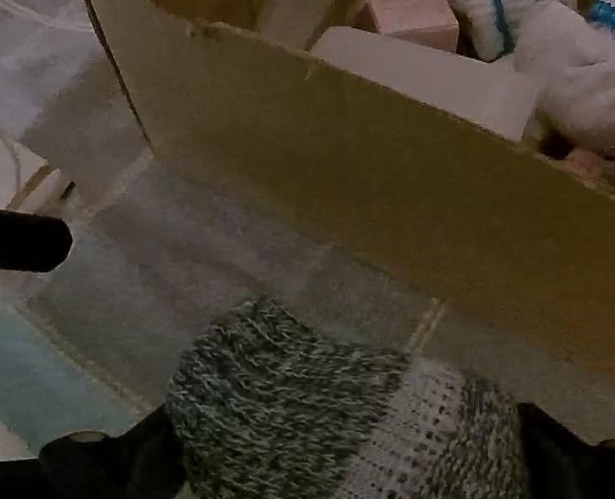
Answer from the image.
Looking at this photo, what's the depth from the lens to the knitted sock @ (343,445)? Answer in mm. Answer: 103
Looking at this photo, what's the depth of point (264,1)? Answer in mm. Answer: 288
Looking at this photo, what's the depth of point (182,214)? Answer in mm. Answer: 272
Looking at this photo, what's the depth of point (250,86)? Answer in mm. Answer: 184
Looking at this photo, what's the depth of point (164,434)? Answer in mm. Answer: 108
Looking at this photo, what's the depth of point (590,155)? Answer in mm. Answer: 229
